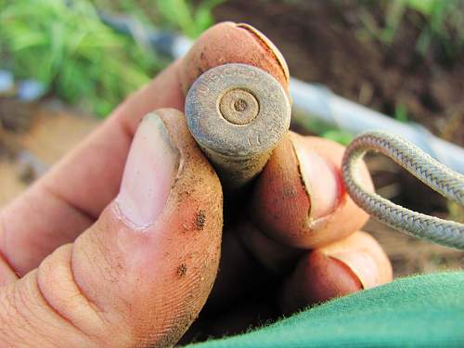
camera-to-corroded metal casing at pixel column 238, row 120 distance - 10 cm
